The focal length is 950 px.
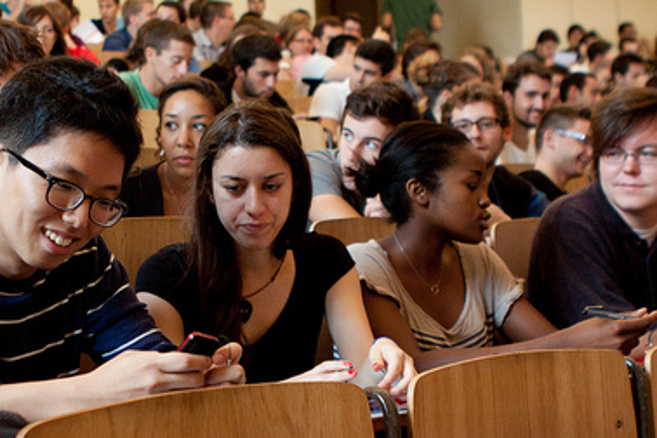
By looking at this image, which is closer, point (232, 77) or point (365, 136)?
point (365, 136)

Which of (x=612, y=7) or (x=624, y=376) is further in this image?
(x=612, y=7)

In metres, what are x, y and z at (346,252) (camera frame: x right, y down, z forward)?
(0.04, 0.07, 2.08)

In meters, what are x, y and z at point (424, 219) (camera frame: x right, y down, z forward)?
(0.23, 0.00, 2.26)

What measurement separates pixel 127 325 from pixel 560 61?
8407 mm

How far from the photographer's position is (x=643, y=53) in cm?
1011

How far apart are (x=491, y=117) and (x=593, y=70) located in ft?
18.7

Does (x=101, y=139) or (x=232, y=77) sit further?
(x=232, y=77)

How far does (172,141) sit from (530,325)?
1228 millimetres

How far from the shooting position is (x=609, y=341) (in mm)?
1923

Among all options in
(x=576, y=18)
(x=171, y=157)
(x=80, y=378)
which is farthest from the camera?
(x=576, y=18)

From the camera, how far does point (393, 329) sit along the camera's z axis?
2.05 meters

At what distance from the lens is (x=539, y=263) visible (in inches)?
97.9

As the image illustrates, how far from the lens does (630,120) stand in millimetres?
2465

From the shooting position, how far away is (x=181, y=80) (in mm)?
2972

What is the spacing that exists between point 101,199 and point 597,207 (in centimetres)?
151

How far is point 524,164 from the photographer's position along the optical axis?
4449 millimetres

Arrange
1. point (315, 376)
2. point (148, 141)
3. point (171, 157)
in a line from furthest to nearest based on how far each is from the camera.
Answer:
1. point (148, 141)
2. point (171, 157)
3. point (315, 376)

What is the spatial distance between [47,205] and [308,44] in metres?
5.77

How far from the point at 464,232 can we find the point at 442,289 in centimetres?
15

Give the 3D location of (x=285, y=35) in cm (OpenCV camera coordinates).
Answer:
(-32, -139, 717)

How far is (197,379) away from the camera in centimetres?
128

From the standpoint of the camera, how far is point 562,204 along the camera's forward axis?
8.23 feet
